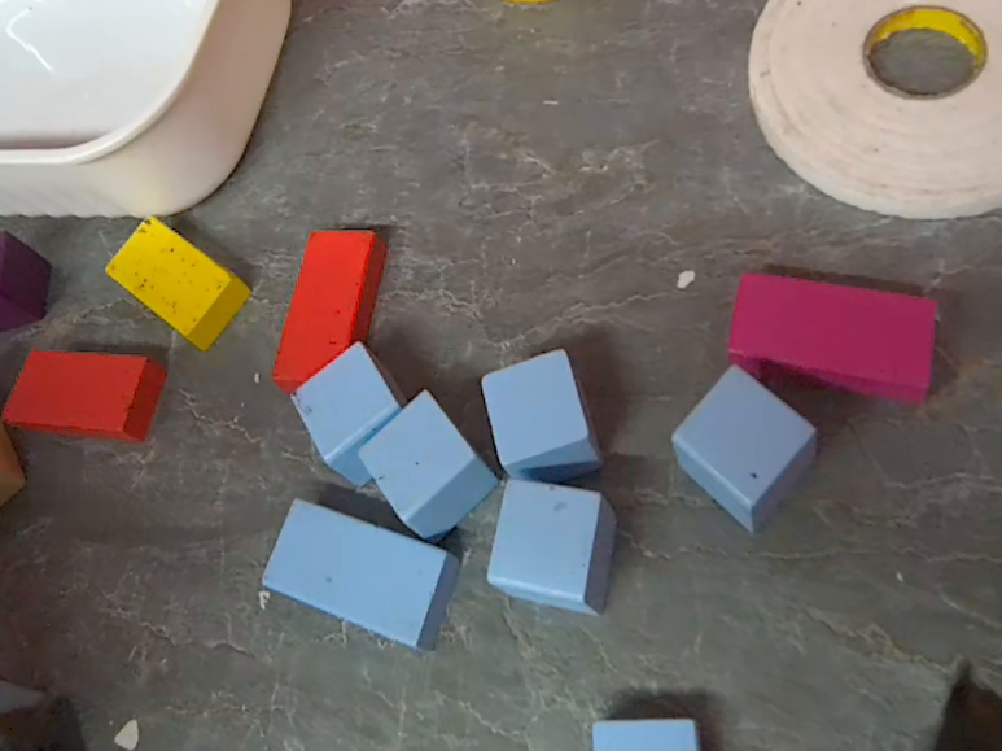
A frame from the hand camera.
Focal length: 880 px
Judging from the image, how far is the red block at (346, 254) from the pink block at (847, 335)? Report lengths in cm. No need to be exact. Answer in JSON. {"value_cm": 18}
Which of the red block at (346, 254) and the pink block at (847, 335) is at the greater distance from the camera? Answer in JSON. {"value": "red block"}
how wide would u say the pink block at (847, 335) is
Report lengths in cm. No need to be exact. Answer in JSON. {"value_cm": 3}
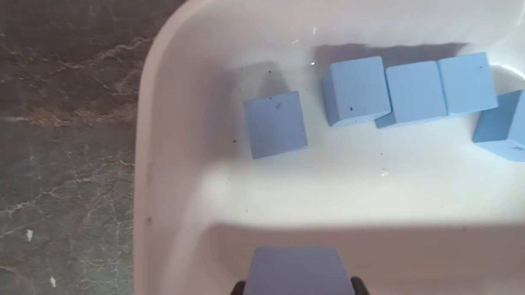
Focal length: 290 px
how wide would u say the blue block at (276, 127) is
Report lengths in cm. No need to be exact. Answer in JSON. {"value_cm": 3}
